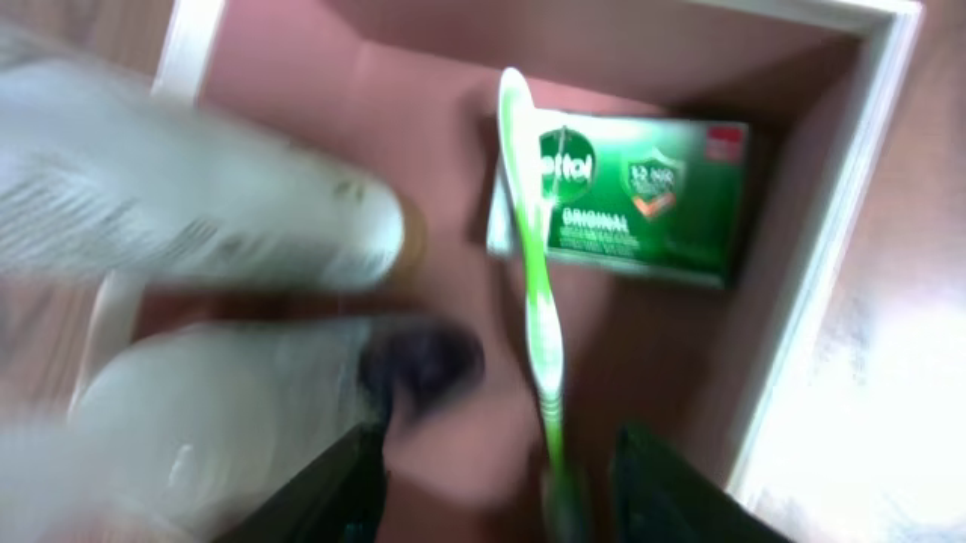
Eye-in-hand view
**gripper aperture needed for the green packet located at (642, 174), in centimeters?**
around 6.6 centimeters

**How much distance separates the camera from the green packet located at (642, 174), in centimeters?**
around 17.1 centimeters

